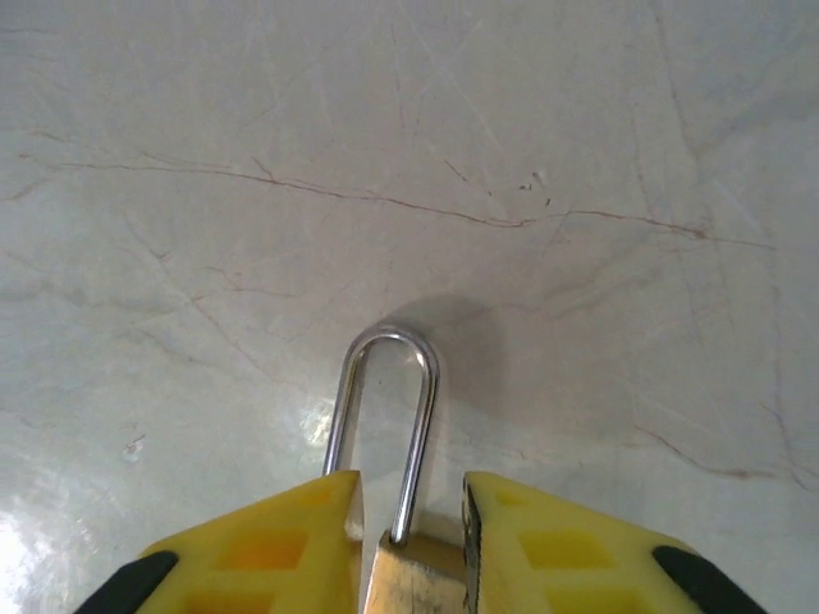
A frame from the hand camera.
> How far past the fingertips, in the pointing direction, is the padlock near (416, 578)?
About 11 mm.
> Robot, how far up or down in your own frame do you need to shift to line up with the padlock near (416, 578)?
Down by 39 mm.
